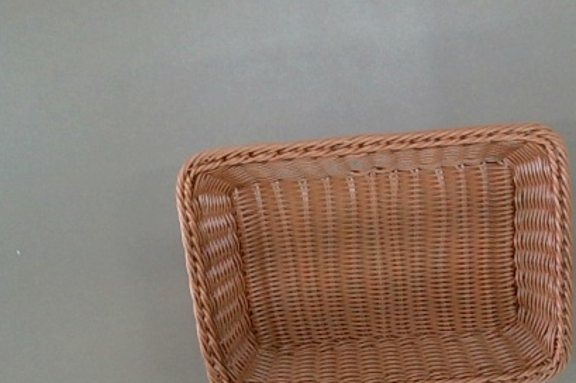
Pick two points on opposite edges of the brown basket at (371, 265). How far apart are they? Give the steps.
Actual span ≈ 33.8 cm
Edges: (191, 280), (569, 251)
Span in the image = √((569 - 191)² + (280 - 251)²) = 379 px
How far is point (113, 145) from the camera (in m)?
0.530
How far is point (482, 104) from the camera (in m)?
0.523
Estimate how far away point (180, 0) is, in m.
0.506
